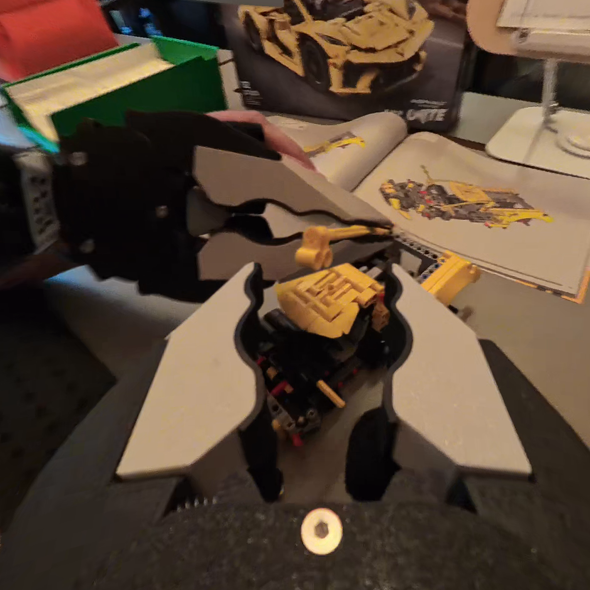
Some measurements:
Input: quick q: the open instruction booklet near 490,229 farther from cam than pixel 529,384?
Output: Yes
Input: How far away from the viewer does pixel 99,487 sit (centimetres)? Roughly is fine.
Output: Somewhere near 6 centimetres.
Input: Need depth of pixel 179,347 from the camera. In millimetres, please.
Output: 93 millimetres, roughly.
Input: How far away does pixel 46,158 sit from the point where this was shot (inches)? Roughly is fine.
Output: About 6 inches.
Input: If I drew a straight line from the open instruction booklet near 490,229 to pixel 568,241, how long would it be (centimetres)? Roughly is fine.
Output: approx 7 centimetres
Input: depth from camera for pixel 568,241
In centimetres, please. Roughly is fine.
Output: Pixel 568,241 sits about 31 centimetres away.
